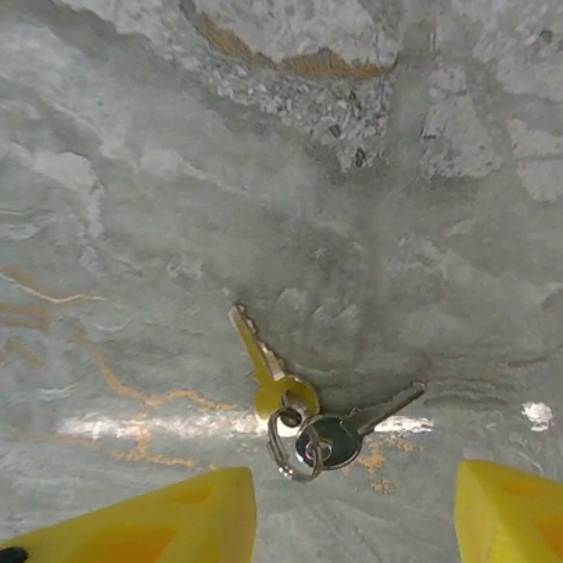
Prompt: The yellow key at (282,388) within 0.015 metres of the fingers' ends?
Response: no

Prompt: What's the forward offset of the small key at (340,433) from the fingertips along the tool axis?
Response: about 2.1 centimetres

